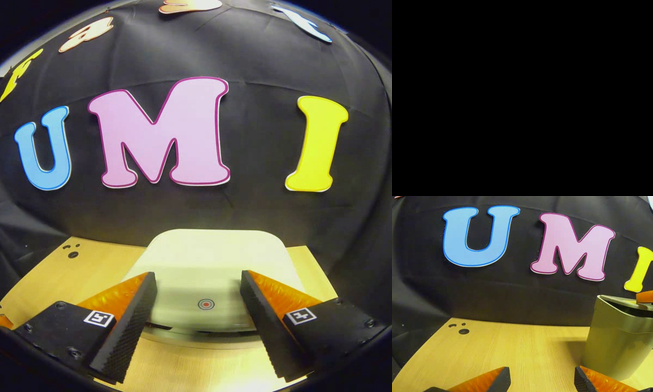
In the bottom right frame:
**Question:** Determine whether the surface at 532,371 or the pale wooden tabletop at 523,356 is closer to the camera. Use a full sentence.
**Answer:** Of the two, the surface at 532,371 and the pale wooden tabletop at 523,356, the one nearest the camera is the surface at 532,371.

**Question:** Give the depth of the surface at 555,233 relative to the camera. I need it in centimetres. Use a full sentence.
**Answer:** Along the camera's viewing axis, the surface at 555,233 is 50.3 centimetres out.

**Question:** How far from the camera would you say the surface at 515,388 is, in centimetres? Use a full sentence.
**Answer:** Looking through the camera, the surface at 515,388 is about 31.5 centimetres away.

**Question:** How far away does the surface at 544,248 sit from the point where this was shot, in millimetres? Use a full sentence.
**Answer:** Looking through the camera, the surface at 544,248 is about 530 millimetres away.

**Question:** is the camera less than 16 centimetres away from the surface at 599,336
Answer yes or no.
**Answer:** no

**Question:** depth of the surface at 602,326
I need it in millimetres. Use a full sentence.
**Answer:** Looking through the camera, the surface at 602,326 is about 350 millimetres away.

